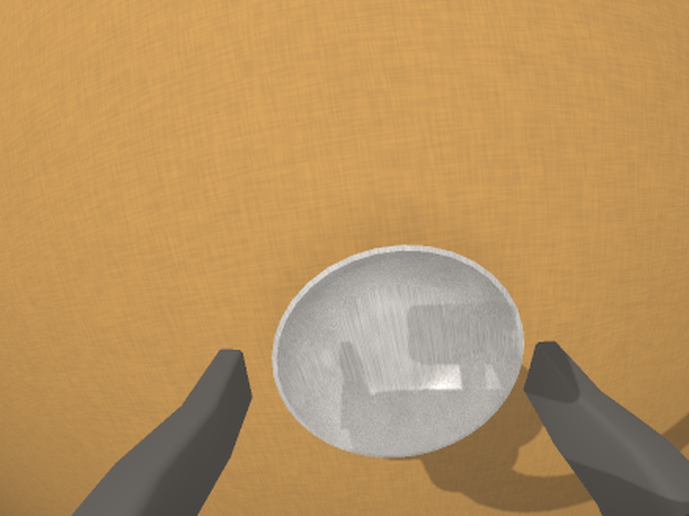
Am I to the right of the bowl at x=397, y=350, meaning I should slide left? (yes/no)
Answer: no
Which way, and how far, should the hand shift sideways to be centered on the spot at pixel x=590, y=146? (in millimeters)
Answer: From here, 145 millimeters right.
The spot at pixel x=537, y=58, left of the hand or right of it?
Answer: Confirmed: right.
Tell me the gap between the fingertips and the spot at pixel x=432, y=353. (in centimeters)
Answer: About 14.9 centimeters straight-line.
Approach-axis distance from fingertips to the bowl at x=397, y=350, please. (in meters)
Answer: The bowl at x=397, y=350: 0.122 meters.
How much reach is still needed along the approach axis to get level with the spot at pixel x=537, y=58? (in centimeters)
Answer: Roughly 13.0 centimeters ahead of the tips.
